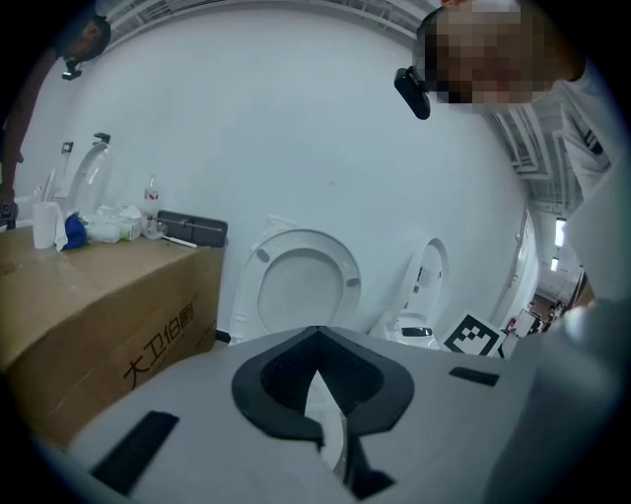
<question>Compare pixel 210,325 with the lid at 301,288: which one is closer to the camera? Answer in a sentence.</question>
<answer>The lid at 301,288 is closest.</answer>
